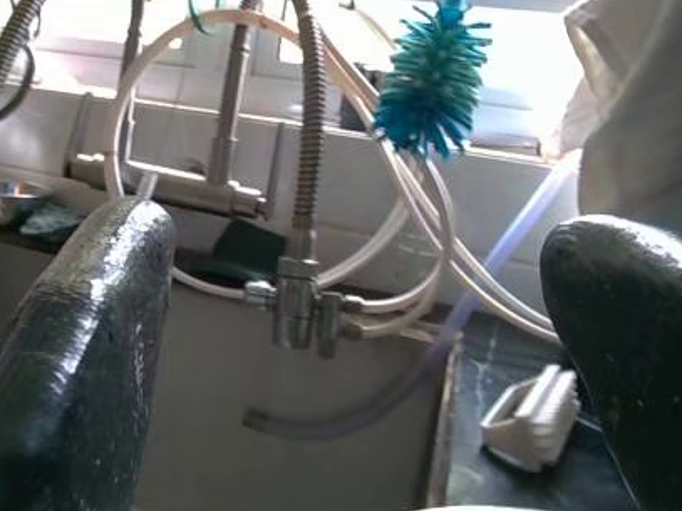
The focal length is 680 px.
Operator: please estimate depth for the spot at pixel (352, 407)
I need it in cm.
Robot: Around 51.5 centimetres.
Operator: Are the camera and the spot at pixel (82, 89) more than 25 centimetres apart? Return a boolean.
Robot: True
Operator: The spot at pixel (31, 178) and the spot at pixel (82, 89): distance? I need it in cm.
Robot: Around 10.0 centimetres.
